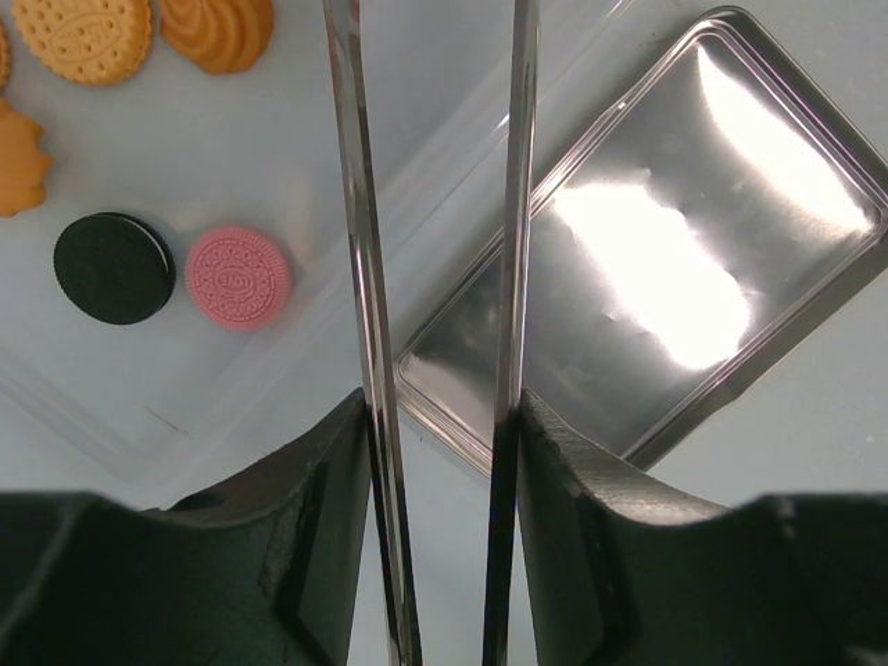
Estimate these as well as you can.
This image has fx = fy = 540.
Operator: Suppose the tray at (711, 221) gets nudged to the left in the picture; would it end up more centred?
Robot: yes
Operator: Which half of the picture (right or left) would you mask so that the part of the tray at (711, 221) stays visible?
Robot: left
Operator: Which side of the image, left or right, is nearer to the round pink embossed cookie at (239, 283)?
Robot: left
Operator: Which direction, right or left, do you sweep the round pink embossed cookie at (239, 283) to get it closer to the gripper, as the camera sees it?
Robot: right
